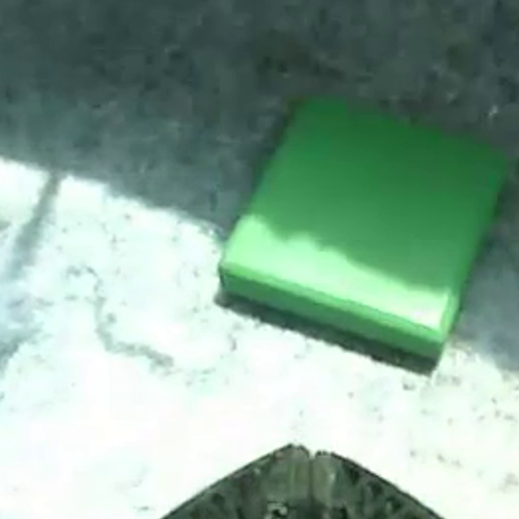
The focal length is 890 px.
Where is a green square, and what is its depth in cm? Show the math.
Pixel: (357, 238)
Opposite edges: (260, 187), (474, 257)
Size in the image = sqrt((474 - 260)**2 + (257 - 187)**2) = 225 px
Real size ~ 3.5 cm
Distance from the camera = focal length * real size / size in the image = 890 * 3.5 / 225 = 13.8 cm
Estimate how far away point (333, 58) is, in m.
0.161
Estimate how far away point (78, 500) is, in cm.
12.3
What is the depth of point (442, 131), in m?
0.154
